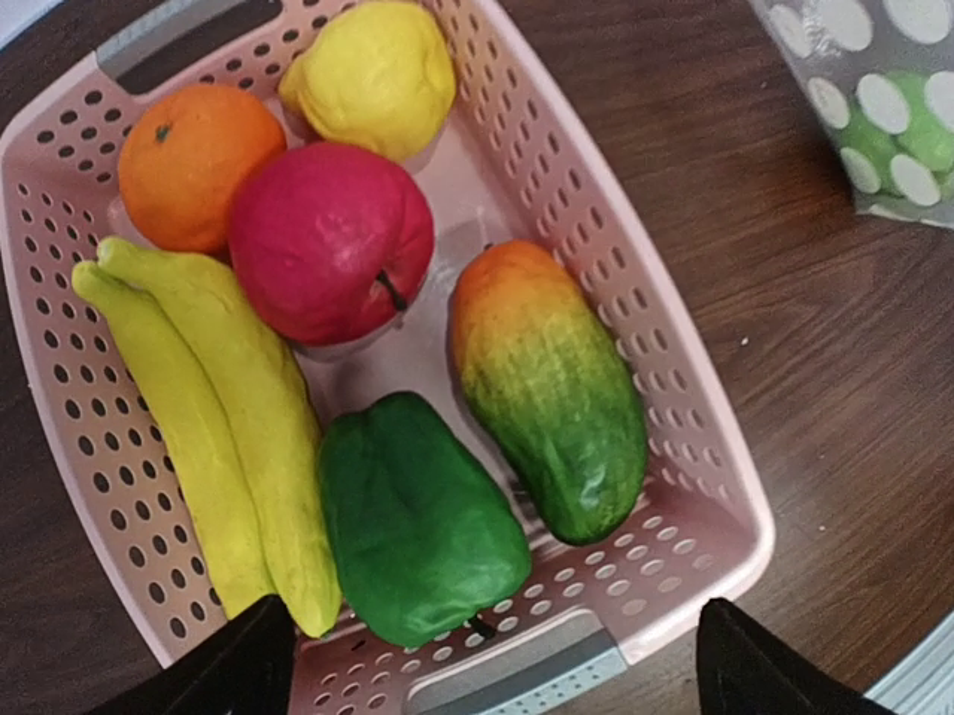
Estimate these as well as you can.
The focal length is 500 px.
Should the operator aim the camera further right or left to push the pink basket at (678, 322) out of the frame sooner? Left.
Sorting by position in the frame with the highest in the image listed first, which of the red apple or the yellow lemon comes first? The yellow lemon.
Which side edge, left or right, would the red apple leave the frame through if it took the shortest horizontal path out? Left.
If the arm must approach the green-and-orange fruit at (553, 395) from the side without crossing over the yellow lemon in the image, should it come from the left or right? Right.
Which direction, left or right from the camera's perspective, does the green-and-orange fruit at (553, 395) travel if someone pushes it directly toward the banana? Left.
